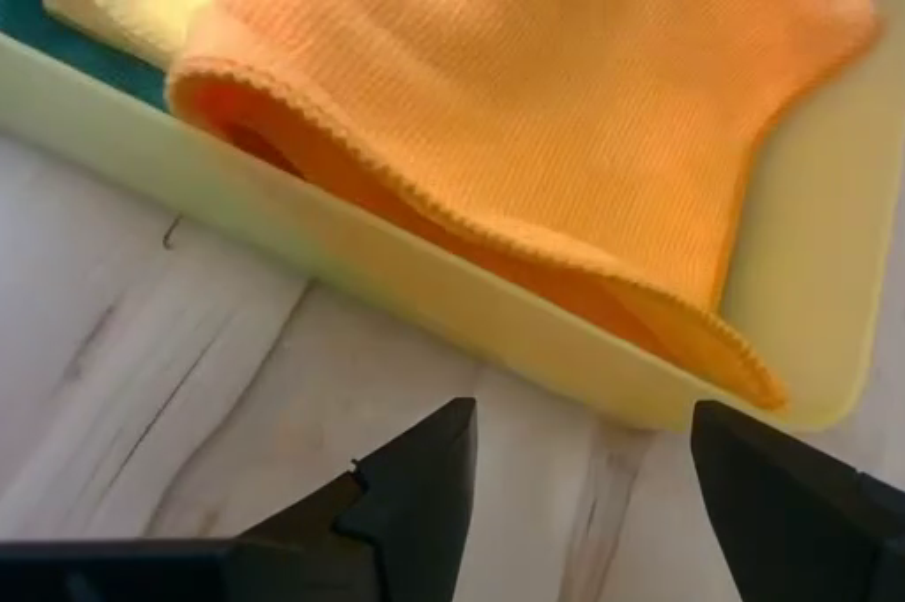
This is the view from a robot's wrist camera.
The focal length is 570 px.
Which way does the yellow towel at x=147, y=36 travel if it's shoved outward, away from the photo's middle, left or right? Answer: left
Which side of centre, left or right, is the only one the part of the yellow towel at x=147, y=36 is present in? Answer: left
